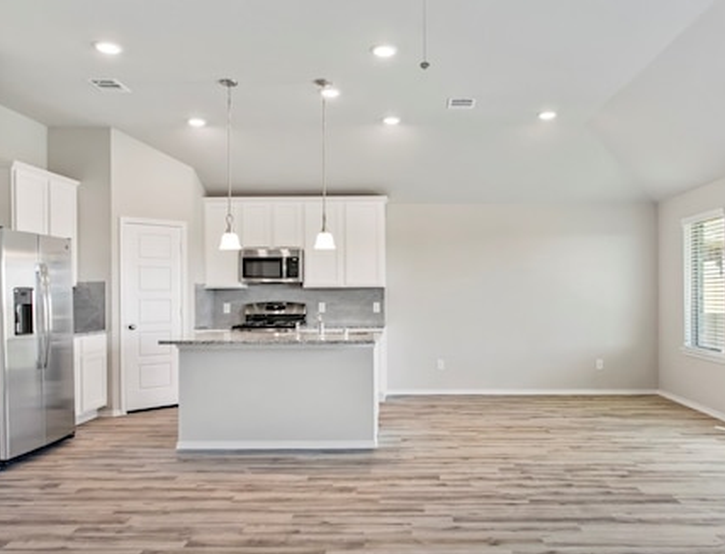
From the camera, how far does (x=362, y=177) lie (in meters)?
6.91

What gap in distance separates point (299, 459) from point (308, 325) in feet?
10.0

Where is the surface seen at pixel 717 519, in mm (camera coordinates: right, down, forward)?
(2021, 1379, 2915)

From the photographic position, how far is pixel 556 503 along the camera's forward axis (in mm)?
3238

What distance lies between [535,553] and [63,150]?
5.78m

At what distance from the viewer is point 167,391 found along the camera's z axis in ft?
20.8

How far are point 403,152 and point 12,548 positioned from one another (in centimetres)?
498

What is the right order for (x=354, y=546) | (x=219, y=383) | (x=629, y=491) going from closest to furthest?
(x=354, y=546), (x=629, y=491), (x=219, y=383)

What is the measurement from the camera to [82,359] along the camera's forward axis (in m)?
5.57

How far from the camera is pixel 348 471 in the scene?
4.01m

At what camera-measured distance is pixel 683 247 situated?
20.4 ft

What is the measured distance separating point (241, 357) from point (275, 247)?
2.63 meters

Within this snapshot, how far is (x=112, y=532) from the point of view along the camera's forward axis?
121 inches

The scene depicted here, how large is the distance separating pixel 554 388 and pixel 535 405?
858 mm

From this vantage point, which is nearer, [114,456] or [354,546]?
[354,546]

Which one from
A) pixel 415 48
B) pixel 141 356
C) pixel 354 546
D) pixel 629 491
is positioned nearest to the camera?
pixel 354 546

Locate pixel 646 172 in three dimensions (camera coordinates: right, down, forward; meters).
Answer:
(3.27, -1.20, 6.18)

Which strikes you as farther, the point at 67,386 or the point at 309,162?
the point at 309,162

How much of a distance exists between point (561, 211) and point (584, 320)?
145cm

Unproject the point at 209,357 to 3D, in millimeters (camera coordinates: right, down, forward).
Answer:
(-1252, 680, 4717)

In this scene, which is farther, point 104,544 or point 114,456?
point 114,456

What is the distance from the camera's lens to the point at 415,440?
4.82 meters

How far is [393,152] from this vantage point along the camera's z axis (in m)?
6.39
